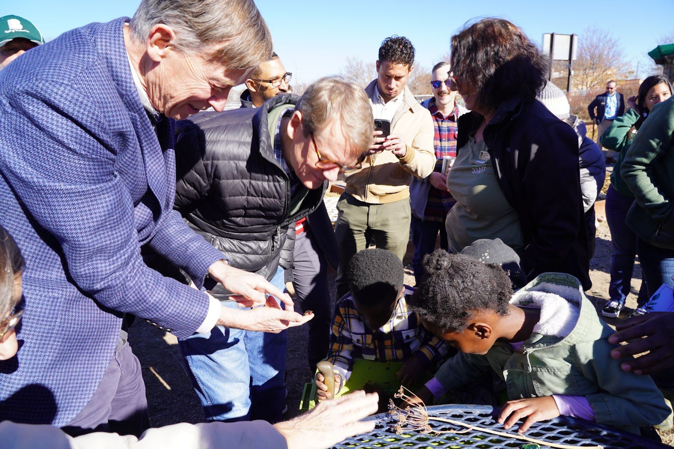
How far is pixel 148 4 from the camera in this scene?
4.60 feet

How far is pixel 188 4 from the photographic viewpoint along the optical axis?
135 centimetres

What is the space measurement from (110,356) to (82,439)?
17.8 inches

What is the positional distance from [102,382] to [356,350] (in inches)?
51.5

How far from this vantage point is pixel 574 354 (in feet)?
6.00

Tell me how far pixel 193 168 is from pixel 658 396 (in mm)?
1931

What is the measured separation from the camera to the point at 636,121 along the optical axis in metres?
4.58

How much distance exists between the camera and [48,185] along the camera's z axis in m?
1.23

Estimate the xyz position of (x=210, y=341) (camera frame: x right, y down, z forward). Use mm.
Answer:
(-559, 517, 2232)

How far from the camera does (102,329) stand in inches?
61.7

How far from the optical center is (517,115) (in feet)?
7.42

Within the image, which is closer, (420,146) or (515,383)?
(515,383)

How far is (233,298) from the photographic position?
7.36ft

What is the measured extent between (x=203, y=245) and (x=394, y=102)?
7.93ft

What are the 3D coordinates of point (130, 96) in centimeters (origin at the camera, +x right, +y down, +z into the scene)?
(-56, -35, 138)

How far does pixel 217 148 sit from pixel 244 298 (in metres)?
0.65

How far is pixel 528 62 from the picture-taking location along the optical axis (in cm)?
228

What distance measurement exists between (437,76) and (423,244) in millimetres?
1616

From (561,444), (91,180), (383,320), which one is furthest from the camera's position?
(383,320)

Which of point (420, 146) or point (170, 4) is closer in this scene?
point (170, 4)

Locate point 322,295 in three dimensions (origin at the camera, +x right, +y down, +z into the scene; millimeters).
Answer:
(-93, 443, 3152)

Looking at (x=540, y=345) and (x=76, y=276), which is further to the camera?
(x=540, y=345)

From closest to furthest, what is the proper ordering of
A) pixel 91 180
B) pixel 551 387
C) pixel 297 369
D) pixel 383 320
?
pixel 91 180
pixel 551 387
pixel 383 320
pixel 297 369
